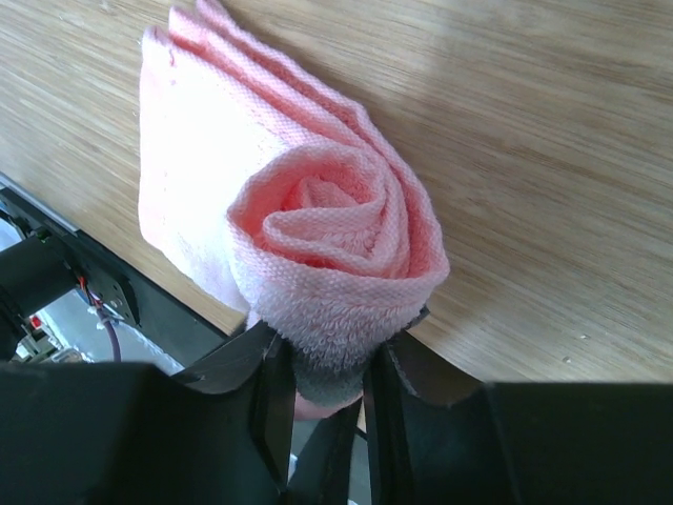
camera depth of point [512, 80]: 100 millimeters
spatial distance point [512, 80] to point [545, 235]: 45 millimeters
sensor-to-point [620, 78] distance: 88 millimeters
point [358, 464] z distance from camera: 288 millimeters
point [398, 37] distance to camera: 110 millimeters
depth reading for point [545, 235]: 118 millimeters
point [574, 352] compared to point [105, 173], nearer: point [574, 352]
